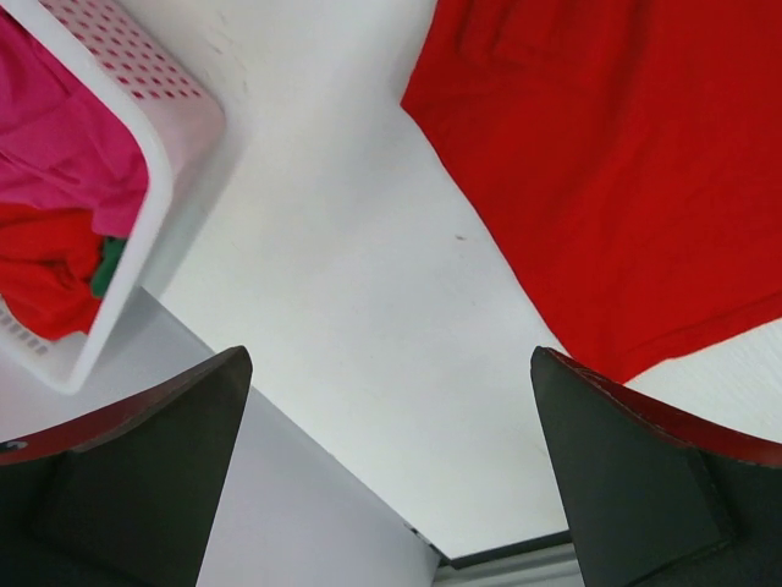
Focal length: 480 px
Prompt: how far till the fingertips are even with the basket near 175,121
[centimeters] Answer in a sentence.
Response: Measured along the approach axis, the fingertips are short of the basket near 175,121 by 17.1 centimeters.

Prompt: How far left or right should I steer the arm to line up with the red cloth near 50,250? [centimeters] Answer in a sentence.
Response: I need to move sideways to line up with the red cloth near 50,250, and the move is 26.0 centimeters left.

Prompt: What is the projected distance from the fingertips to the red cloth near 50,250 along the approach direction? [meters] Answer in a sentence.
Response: To be level with the red cloth near 50,250, the gripper must still advance 0.177 meters.

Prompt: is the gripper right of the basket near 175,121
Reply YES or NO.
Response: YES

